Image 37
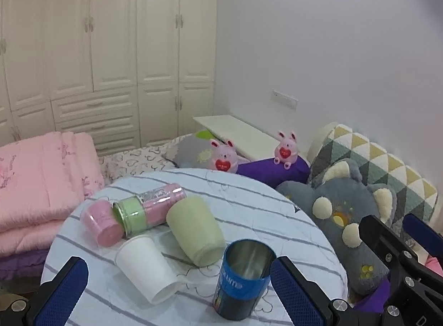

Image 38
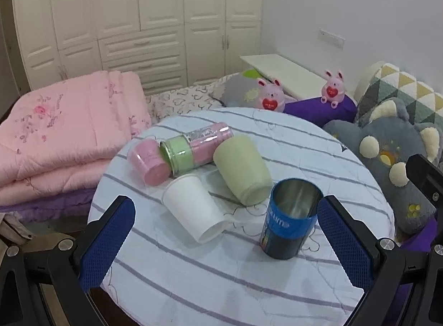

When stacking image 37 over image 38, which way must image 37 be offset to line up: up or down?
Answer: Up
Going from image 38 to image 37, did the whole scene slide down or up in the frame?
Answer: Down
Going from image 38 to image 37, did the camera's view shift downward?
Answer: No
